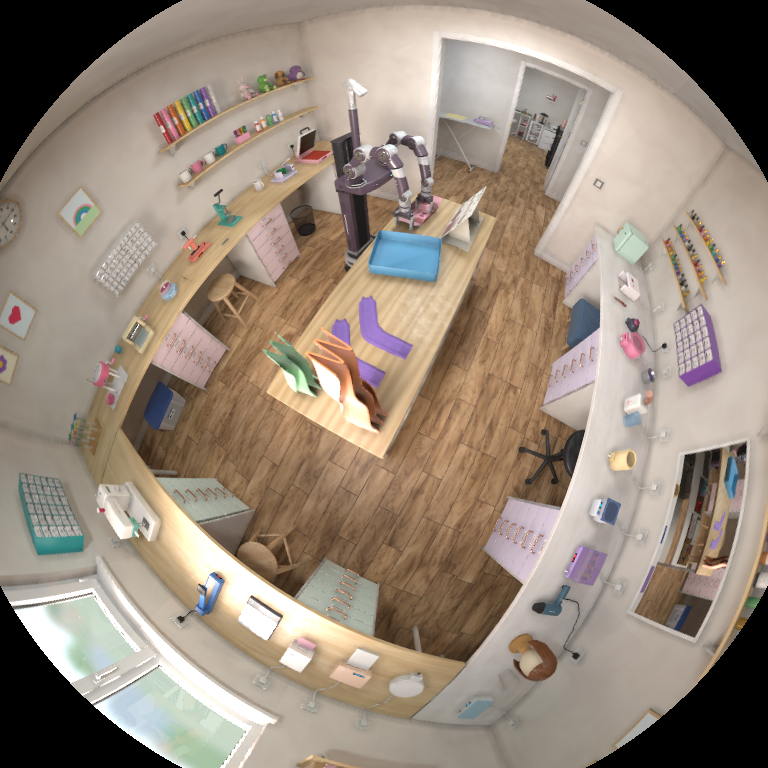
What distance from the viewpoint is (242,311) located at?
225.8 cm

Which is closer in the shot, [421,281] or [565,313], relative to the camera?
[421,281]

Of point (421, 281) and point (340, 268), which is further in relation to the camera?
point (340, 268)

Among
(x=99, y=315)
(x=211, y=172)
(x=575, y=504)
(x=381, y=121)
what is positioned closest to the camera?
(x=575, y=504)

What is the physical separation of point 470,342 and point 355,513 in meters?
1.619

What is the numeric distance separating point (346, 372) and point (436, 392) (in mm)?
1389

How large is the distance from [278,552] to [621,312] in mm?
3142

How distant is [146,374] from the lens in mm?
1760

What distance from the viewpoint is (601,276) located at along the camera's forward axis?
1.390m

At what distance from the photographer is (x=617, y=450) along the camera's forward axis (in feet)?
3.366

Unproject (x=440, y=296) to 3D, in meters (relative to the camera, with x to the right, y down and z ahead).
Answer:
(0.290, -0.449, 1.269)

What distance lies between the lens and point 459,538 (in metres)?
1.630

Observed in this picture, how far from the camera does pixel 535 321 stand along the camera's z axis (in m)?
2.138

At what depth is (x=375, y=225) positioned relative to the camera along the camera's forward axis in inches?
100.24

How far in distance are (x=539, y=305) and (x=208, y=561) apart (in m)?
3.243

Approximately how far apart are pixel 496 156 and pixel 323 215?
2.933m

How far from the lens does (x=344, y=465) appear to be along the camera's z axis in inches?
71.68

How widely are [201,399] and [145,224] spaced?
5.327ft

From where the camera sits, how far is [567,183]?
8.049ft

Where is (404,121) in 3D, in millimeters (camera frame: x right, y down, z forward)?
(200, -2562, 1626)

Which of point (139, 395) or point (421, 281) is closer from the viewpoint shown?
point (421, 281)

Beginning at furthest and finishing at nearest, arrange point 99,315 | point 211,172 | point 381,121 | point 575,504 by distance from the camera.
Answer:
point 381,121 → point 211,172 → point 99,315 → point 575,504

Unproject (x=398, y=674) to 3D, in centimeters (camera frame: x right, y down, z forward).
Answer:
(7.3, 146.4, 72.4)
